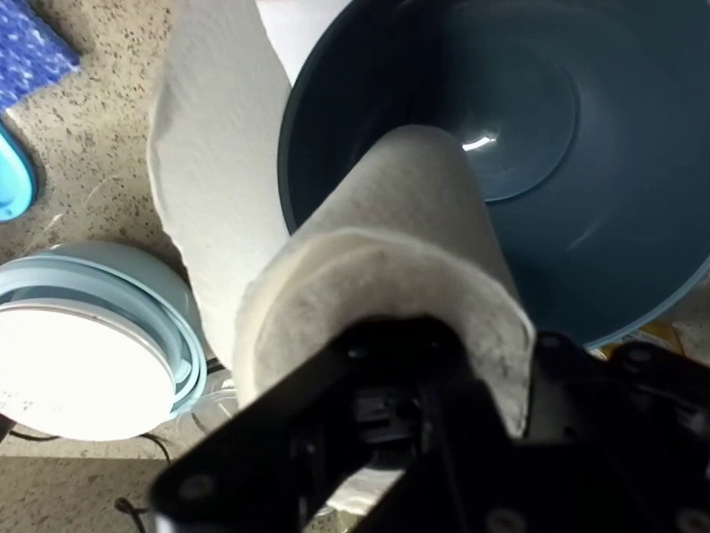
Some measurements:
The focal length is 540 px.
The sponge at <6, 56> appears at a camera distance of 44.6 centimetres.
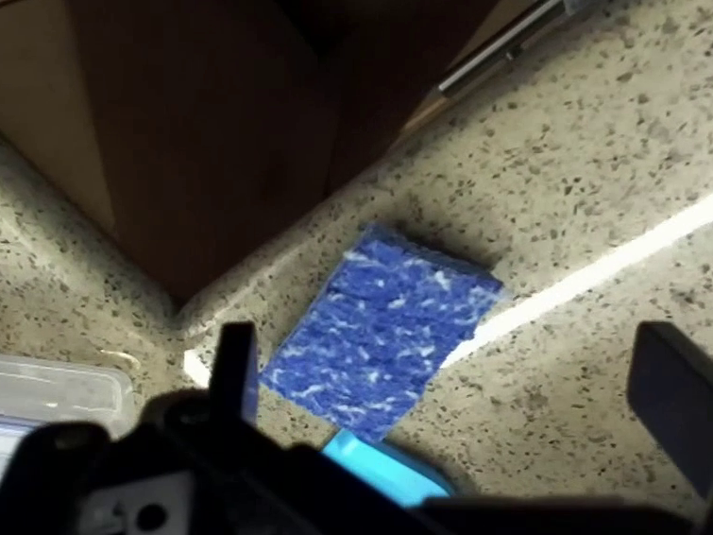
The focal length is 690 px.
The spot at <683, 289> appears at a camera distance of 30.5 centimetres.
